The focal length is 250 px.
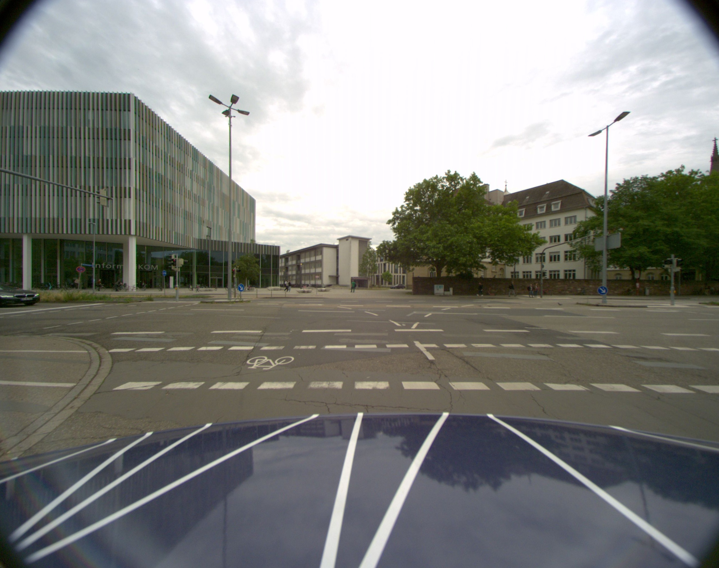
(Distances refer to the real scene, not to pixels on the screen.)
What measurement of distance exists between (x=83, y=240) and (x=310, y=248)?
43266mm

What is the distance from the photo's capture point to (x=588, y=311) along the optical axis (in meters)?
13.1

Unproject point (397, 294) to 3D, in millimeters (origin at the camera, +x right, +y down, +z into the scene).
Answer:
(4720, 980, 32430)

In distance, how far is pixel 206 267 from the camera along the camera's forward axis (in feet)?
169

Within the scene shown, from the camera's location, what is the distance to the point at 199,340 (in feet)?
24.1

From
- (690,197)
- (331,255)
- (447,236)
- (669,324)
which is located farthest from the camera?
(331,255)

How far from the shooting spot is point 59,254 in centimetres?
3976

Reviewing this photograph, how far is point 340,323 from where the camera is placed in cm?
1013

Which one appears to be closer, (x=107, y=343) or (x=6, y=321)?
(x=107, y=343)

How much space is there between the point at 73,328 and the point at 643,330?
2022 cm

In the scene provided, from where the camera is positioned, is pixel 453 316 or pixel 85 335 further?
pixel 453 316

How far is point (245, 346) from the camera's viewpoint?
6.55m

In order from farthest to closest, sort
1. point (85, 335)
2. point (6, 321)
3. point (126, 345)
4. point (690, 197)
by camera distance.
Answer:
point (690, 197), point (6, 321), point (85, 335), point (126, 345)

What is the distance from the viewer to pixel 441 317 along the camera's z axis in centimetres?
1140

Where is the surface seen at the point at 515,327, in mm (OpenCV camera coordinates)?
(5433, 1414, 8849)

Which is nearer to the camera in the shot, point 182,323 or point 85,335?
point 85,335

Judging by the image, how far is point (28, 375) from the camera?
456 cm

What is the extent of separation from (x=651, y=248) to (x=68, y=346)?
53.7 m

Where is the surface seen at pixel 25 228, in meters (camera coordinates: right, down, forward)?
(-47.21, -8.15, 35.52)

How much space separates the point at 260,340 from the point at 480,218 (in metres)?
29.8

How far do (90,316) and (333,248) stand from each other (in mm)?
55545

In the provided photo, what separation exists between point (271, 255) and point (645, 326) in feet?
194

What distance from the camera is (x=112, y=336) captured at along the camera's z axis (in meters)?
8.08
